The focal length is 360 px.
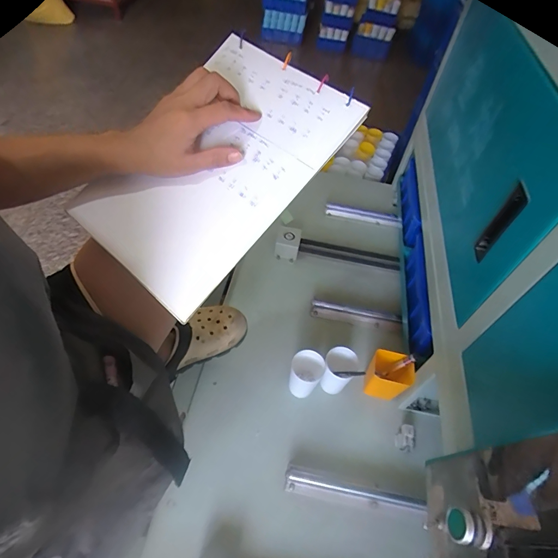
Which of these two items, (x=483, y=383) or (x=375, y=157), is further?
(x=375, y=157)

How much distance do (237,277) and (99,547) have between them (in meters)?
0.586

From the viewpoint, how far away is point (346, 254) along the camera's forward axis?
941mm

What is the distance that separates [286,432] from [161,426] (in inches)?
14.51

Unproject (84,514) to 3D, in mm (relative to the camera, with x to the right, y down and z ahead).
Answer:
(-179, 217, 330)

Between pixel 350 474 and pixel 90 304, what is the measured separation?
0.524m

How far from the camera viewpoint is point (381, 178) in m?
1.202

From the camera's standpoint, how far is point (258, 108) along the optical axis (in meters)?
0.399

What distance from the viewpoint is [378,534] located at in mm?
589

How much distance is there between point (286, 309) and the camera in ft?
2.835

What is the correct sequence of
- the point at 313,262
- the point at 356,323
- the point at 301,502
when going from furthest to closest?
the point at 313,262, the point at 356,323, the point at 301,502

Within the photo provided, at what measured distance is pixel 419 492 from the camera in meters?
0.606

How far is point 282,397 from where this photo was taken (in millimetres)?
739

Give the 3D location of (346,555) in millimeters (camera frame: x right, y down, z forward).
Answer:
(109, 447, 579)

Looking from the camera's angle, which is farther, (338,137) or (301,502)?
(301,502)

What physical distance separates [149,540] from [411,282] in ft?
2.305

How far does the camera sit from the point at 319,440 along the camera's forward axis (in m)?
0.688

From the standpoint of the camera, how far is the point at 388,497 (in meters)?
0.605

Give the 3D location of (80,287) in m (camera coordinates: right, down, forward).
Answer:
(-0.237, 0.011, 0.427)

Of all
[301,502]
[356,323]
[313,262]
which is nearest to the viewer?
[301,502]

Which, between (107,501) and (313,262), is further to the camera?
(313,262)

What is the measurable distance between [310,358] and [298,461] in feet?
0.609

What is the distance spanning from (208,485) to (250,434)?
111 millimetres
